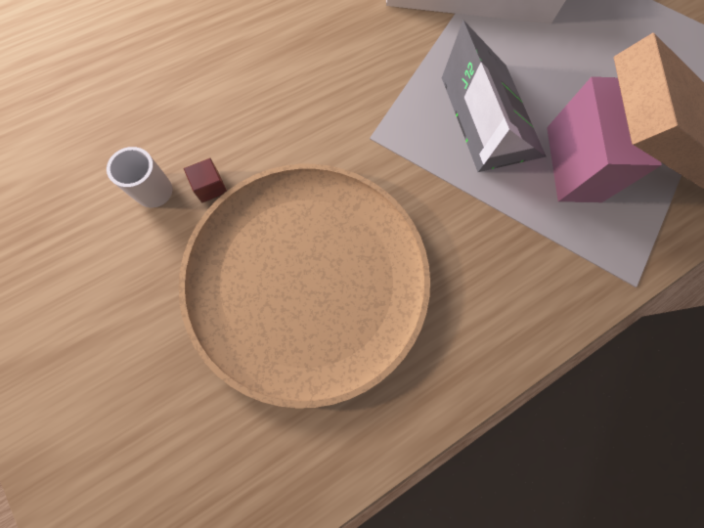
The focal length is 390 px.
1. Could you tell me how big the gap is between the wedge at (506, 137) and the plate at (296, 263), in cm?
8.1 cm.
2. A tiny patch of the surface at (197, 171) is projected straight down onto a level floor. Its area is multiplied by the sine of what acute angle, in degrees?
90°.
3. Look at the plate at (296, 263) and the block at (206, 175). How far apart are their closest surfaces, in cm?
0.6 cm.
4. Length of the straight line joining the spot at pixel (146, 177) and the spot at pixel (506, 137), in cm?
27.0 cm.
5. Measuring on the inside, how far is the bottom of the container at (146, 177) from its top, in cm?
3.4 cm.
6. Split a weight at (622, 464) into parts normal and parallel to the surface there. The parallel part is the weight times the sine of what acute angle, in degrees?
90°.
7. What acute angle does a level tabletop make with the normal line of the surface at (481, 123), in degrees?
0°.
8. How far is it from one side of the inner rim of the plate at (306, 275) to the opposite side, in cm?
18.2 cm.
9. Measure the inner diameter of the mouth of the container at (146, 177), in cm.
2.8 cm.
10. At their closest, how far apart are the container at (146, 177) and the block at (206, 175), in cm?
1.6 cm.
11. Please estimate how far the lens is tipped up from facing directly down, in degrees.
16°.
